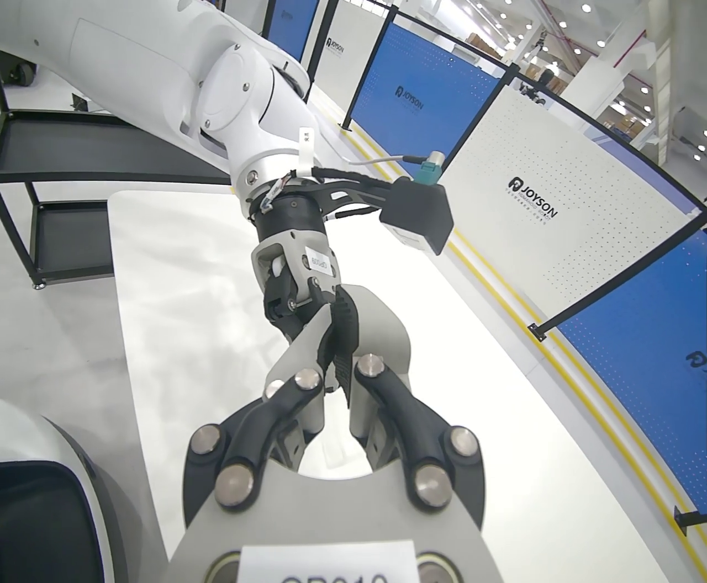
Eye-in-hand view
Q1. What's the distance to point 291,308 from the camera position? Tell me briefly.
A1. Somewhere near 0.18 meters.

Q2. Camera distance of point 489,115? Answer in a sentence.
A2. The camera is 1.64 meters from point 489,115.

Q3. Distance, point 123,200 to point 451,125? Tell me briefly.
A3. Estimated: 2.08 meters.

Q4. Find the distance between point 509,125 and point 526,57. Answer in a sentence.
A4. I get 4.18 meters.

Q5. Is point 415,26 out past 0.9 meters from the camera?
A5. Yes

